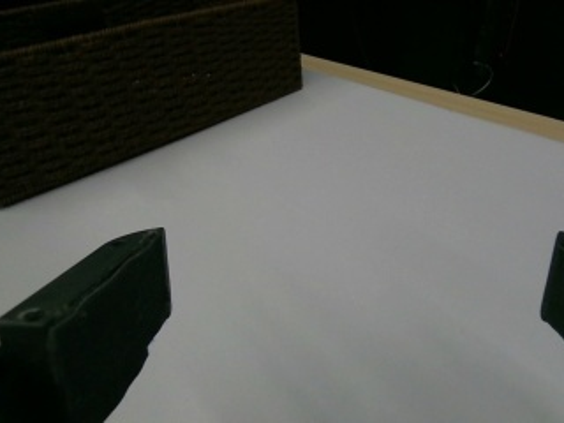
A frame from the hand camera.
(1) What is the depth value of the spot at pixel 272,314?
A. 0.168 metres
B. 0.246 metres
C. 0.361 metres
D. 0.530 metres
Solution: B
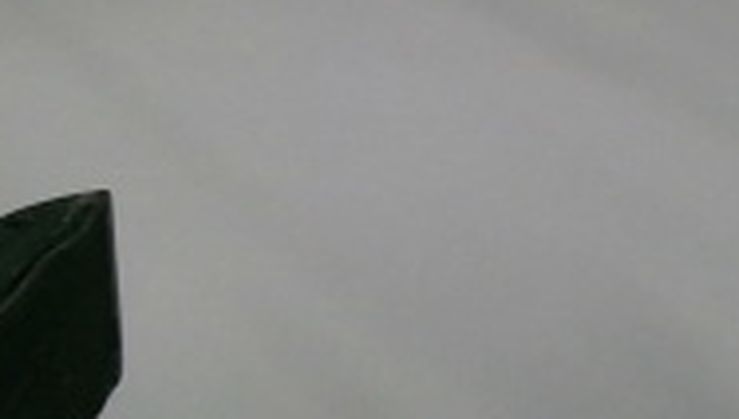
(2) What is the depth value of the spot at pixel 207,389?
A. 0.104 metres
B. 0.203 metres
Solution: B
